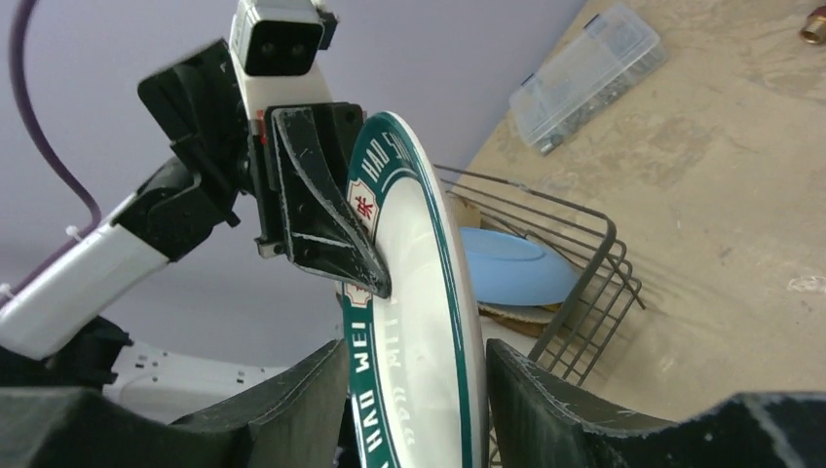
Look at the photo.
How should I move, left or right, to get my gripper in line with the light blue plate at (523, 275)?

It's right for the light blue plate at (523, 275).

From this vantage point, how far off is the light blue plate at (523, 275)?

It's 37 cm away.

